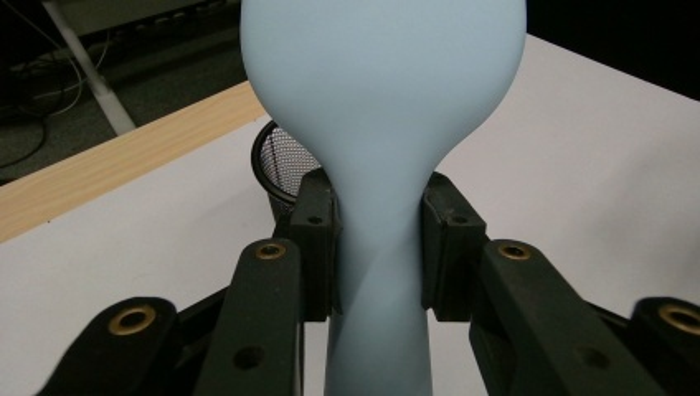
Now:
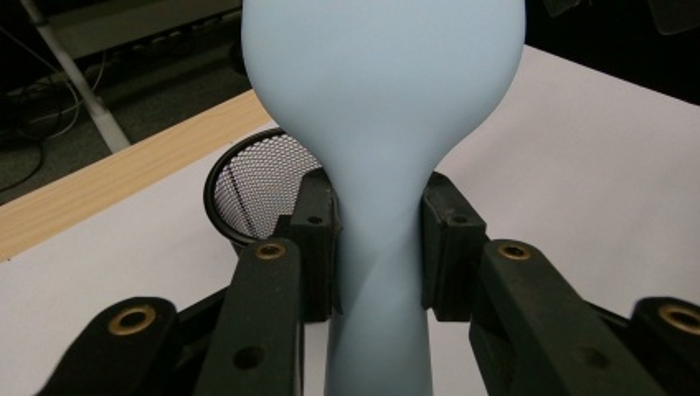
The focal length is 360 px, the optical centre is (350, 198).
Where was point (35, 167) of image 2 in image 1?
[38, 144]
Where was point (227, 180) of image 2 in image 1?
[268, 149]
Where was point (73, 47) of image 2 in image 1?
[78, 23]
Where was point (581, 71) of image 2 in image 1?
[589, 65]
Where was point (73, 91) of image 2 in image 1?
[76, 69]
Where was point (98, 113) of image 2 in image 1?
[101, 92]
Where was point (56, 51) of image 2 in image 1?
[61, 27]
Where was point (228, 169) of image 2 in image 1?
[270, 138]
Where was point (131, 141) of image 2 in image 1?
[135, 121]
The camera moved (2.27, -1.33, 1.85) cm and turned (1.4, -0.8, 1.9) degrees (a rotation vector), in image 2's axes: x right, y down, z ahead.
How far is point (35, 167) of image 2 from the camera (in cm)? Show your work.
In image 1: (38, 144)
Lens distortion: small
With the camera's turn undone = (38, 144) rotated by (-1.4, 0.8, -1.9) degrees = (46, 164)
Parallax in x = 46 − 35 = 11 px
Pixels from centre = 46 − 350 = -304 px
Depth = (focal length × move right − pixels from centre × move ahead) / parallax = (360 × 2.27 − (-304) × 1.85) / 11 = (817.2 − (-562.4)) / 11 = 1379.6 / 11 = 125.4 cm
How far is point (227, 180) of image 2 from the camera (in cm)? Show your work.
In image 1: (268, 149)
Lens distortion: small
With the camera's turn undone = (268, 149) rotated by (-1.4, 0.8, -1.9) degrees = (272, 161)
Parallax in x = 272 − 227 = 45 px
Pixels from centre = 272 − 350 = -78 px
Depth = (focal length × move right − pixels from centre × move ahead) / parallax = (360 × 2.27 − (-78) × 1.85) / 45 = (817.2 − (-144.3)) / 45 = 961.5 / 45 = 21.4 cm
